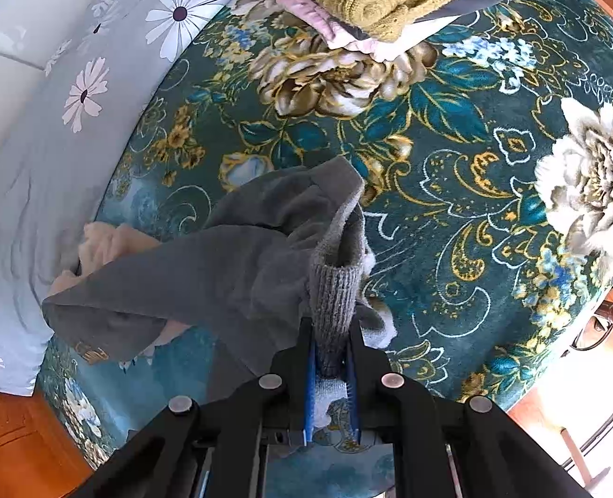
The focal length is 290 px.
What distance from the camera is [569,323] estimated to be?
0.235 meters

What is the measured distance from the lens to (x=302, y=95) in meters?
0.336

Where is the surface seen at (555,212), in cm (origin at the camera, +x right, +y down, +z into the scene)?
(28.9, -4.4, 24.3)

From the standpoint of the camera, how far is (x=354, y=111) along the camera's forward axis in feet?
1.036

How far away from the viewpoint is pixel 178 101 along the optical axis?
0.402 meters

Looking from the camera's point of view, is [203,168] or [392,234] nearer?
[392,234]

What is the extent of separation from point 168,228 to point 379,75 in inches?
14.48

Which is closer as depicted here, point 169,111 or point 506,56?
point 506,56

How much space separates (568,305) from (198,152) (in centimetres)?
54.1

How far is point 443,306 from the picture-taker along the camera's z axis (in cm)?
29.3

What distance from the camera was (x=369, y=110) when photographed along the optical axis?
0.311 m

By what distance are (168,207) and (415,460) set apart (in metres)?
0.447

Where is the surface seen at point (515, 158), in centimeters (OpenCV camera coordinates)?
(23.8, -10.6, 25.7)

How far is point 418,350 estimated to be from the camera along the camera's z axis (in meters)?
0.302

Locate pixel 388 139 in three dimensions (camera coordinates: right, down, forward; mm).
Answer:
(93, -125, 305)

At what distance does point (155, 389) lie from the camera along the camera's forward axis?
1.449 feet

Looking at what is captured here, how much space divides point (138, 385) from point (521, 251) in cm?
66.9

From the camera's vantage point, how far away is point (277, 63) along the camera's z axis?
13.63 inches

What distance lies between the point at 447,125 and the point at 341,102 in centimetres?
13.0

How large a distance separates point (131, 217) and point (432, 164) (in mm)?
472

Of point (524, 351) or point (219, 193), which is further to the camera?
point (219, 193)
